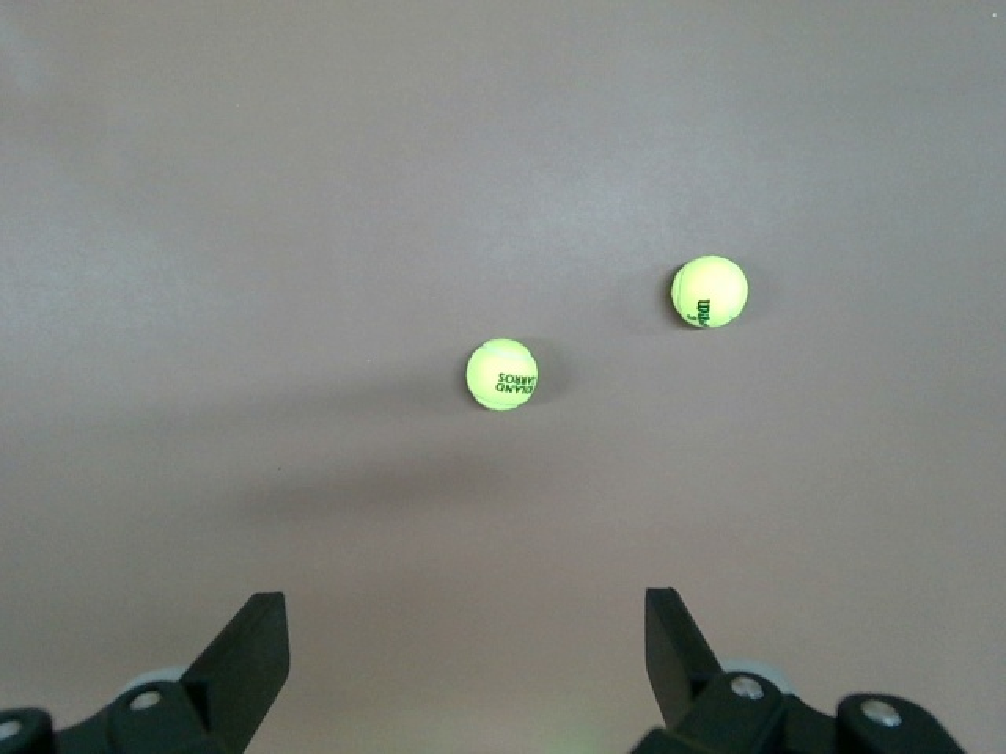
Operator: I need the width of the yellow-green tennis ball located at <500, 376>.
Robot: 0.067 m
Operator: The yellow-green tennis ball located at <500, 376> is how far from the camera?
Robot: 0.565 m
